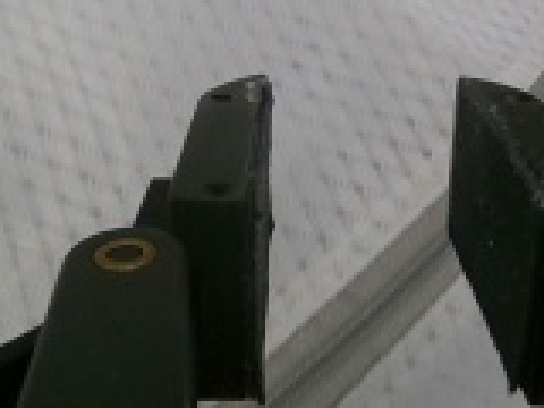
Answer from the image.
Not the pixel distance, the real one: how far is pixel <239, 324> from pixel <358, 62>? Measure in cm.
roughly 12.1 centimetres
Could you check if pixel <416, 287> is closer to the camera than 7.7 centimetres? (yes/no)
no
What depth does the camera see pixel <392, 362> at? Measure in cm.
roughly 16.8 centimetres
depth check: pixel <368, 83> beyond pixel <290, 358>? (yes/no)
yes
Range to pixel <239, 324>? Measure in cm.
roughly 8.3 centimetres
Pixel <368, 83> is how far from pixel <290, 358>? Measure in cm.
roughly 7.3 centimetres
distance camera pixel <358, 62>
Measure in cm.
roughly 19.0 centimetres
